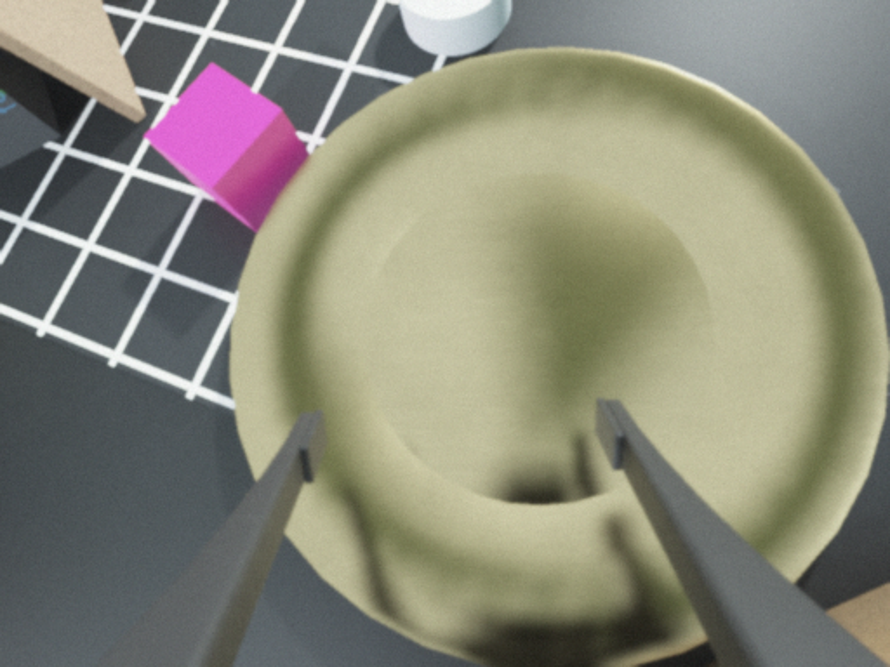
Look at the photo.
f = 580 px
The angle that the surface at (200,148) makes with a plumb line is 90°.
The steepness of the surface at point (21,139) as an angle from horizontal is 90°.
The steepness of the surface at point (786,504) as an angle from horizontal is 17°.
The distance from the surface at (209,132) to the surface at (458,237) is 4.1 inches.
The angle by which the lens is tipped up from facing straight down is 18°.
